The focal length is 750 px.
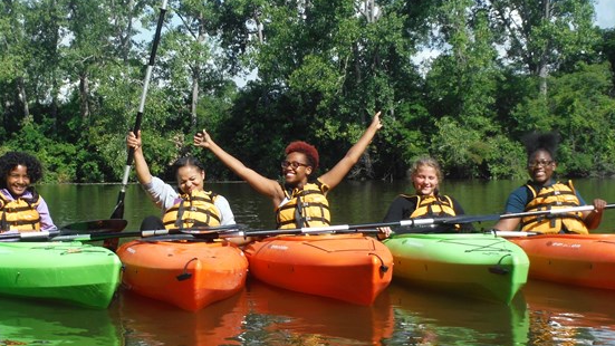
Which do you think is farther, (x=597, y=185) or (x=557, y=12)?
(x=557, y=12)

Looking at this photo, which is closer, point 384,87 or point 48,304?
point 48,304

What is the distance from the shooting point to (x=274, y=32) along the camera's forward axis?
95.1 feet

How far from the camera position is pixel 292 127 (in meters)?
30.4

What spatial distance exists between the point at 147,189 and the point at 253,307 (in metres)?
1.70

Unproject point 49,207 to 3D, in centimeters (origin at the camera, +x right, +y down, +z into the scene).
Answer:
(-513, 68, 1499)

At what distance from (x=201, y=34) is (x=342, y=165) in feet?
86.9

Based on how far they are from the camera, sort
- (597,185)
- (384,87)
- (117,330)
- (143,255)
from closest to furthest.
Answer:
1. (117,330)
2. (143,255)
3. (597,185)
4. (384,87)

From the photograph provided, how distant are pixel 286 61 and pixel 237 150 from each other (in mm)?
4885

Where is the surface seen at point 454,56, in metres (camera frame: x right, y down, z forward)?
(5.38, -4.26, 27.22)

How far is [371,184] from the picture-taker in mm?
24326

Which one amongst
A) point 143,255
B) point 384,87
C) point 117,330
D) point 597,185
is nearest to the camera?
point 117,330

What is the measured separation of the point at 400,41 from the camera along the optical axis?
26866 mm

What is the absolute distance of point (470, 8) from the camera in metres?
30.4

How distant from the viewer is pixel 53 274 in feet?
16.9

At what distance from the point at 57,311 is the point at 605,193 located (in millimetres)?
14216

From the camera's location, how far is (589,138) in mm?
27680

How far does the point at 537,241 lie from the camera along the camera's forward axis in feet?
20.5

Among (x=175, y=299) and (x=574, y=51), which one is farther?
(x=574, y=51)

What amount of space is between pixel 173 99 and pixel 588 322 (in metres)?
26.6

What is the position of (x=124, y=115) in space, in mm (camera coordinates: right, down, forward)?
(-6747, -2120, 27734)

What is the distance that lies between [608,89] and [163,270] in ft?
90.7

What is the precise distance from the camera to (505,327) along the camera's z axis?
15.2 feet
